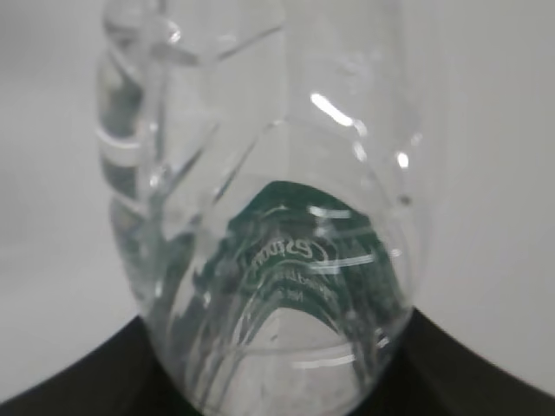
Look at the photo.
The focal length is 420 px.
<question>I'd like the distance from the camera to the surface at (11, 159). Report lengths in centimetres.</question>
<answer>21.2 cm</answer>
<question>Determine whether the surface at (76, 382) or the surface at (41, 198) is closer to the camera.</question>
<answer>The surface at (76, 382)</answer>
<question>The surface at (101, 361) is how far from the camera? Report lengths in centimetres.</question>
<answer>7.4 cm</answer>
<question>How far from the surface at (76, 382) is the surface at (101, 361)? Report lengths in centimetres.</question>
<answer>0.7 cm</answer>
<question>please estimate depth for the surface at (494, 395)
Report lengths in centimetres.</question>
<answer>6.2 cm</answer>
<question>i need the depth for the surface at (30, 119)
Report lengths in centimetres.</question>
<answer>21.8 cm</answer>
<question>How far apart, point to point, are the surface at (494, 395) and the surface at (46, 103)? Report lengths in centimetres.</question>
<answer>23.6 cm</answer>
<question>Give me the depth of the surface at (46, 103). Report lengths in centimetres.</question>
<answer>22.5 cm</answer>
